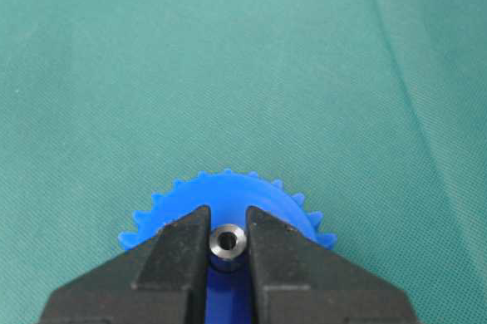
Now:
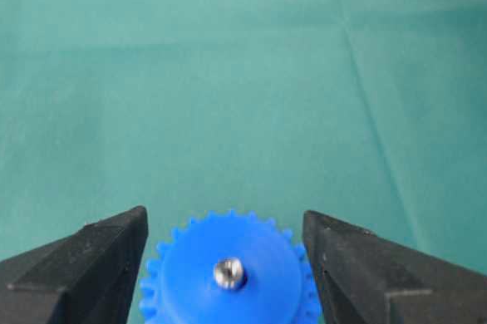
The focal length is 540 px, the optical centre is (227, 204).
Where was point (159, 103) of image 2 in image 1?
[141, 44]
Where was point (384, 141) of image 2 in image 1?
[411, 89]
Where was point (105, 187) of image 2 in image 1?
[75, 143]
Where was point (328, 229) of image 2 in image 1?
on the gripper
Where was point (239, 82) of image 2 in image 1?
[237, 20]
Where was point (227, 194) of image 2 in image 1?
[223, 152]
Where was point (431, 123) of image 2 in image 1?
[467, 68]
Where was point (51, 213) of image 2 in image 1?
[7, 175]
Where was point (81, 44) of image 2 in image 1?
out of view
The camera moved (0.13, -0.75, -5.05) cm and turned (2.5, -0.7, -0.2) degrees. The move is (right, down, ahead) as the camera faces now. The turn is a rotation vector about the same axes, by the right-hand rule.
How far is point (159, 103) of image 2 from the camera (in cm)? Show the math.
Match in image 1: (141, 44)
Lens distortion: small
Corrected for the turn = (141, 44) rotated by (-2.5, 0.7, 0.2) degrees = (149, 69)
Parallax in y = 69 - 103 = -34 px
Pixels from centre = 69 - 204 = -135 px
Depth = (focal length · move down - pixels from centre · move ahead) / parallax = (540 · (-0.75) - (-135) · (-5.05)) / (-34) = (-405 - 681.75) / (-34) = -1086.75 / (-34) = 32.0 cm
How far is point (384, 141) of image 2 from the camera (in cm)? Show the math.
Match in image 1: (411, 89)
Lens distortion: small
Corrected for the turn = (411, 89) rotated by (-2.5, 0.7, 0.2) degrees = (417, 114)
Parallax in x = 417 - 384 = 33 px
Pixels from centre = 417 - 227 = 190 px
Depth = (focal length · move right - pixels from centre · move ahead) / parallax = (540 · 0.13 - 190 · (-5.05)) / 33 = (70.2 - (-959.5)) / 33 = 1029.7 / 33 = 31.2 cm
